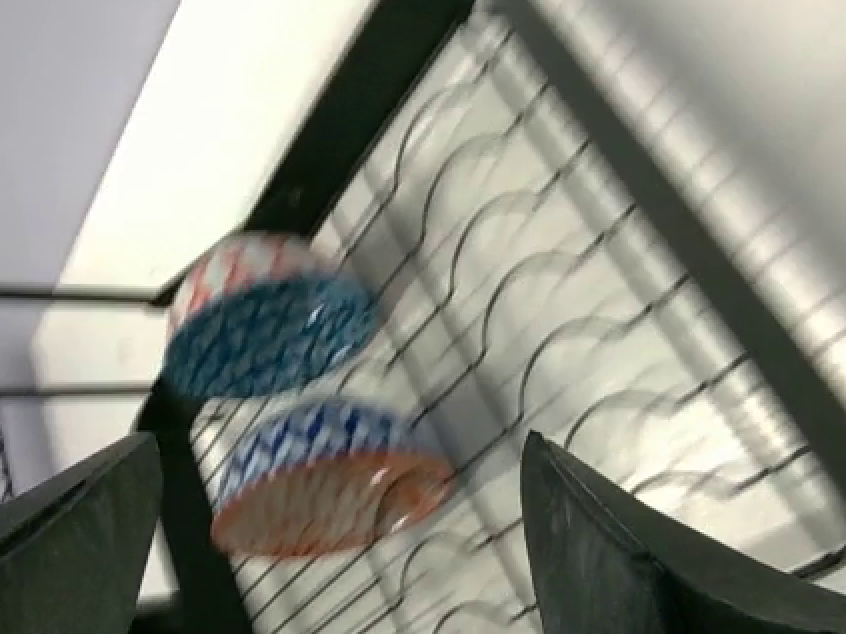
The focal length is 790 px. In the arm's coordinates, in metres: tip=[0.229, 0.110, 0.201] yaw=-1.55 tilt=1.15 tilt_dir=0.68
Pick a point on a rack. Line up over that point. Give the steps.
Rack: pixel (563, 299)
Going straight down, the gripper lands at: (821, 391)
Error right in the image ≈ -0.097 m
Error up in the image ≈ 0.032 m
Image right, in the arm's axes = (cos(yaw), sin(yaw)) = (cos(-1.55), sin(-1.55)) = (0.021, -1.000)
Image up, in the arm's axes = (-sin(yaw), cos(yaw)) = (1.000, 0.021)
Move = error right × image right + error up × image up = -0.097 × (0.021, -1.000) + 0.032 × (1.000, 0.021) = (0.030, 0.098) m
Goal = tip + move = (0.229, 0.110) + (0.030, 0.098) = (0.259, 0.208) m
Length of the move = √(0.030² + 0.098²) = 0.102 m
Already lined up (within 0.02 m)? 0.102 ≥ 0.02, so no
